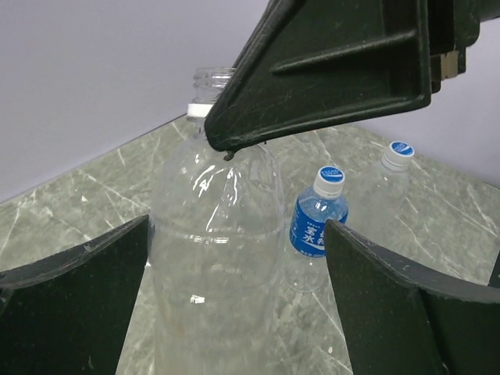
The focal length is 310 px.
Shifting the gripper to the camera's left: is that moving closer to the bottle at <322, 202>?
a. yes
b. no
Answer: b. no
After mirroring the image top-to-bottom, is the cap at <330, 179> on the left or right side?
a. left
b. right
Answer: b. right
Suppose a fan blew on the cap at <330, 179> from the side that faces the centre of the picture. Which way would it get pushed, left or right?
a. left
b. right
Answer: b. right
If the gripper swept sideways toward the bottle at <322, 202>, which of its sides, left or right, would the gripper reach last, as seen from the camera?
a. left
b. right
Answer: b. right
